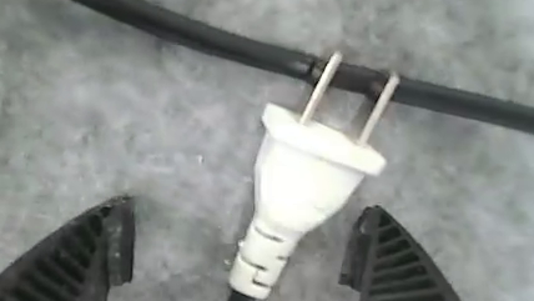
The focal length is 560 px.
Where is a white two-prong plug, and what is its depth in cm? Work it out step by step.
Pixel: (312, 164)
Opposite edges: (255, 167), (356, 187)
Span in pixels = sqrt((356 - 255)^2 + (187 - 167)^2) = 103 px
True span: about 2.0 cm
Distance = focal length * true span / span in pixels = 560 * 2.0 / 103 = 10.9 cm
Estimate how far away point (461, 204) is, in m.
0.12
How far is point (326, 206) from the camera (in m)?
0.11
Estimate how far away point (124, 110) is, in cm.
11.1
